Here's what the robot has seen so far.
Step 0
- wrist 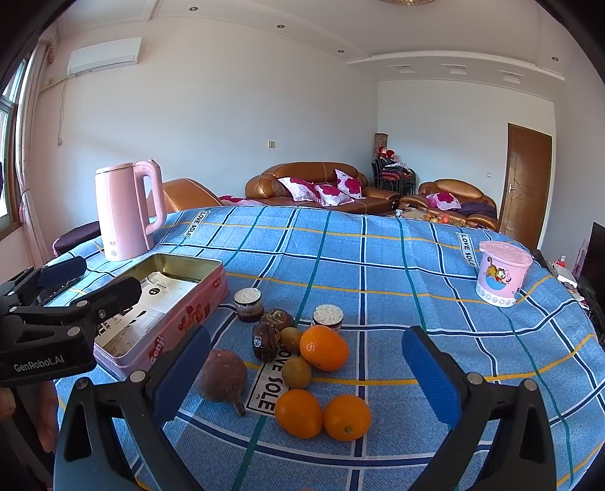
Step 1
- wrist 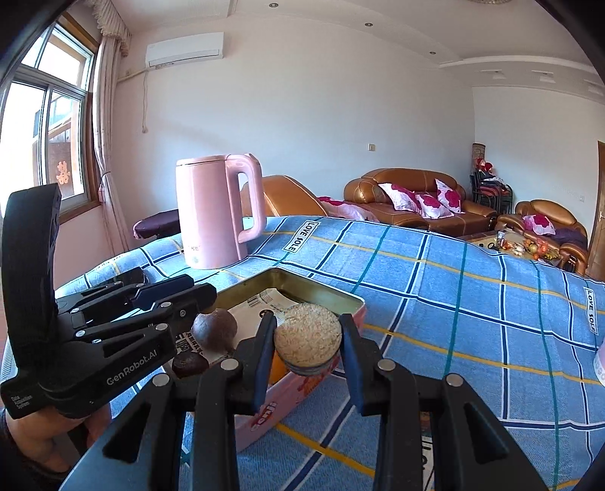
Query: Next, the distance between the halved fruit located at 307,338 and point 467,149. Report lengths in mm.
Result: 4571 millimeters.
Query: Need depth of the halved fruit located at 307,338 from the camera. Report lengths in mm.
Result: 102 millimeters.
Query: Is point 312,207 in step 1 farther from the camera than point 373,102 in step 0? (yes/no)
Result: No.
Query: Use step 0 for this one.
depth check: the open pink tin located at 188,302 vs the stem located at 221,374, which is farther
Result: The open pink tin.
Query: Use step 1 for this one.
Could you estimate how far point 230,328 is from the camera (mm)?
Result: 230 millimeters.
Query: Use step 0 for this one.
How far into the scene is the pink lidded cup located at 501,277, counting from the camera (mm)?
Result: 262 millimeters.
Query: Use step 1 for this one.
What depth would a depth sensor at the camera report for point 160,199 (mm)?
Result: 1939 millimeters.
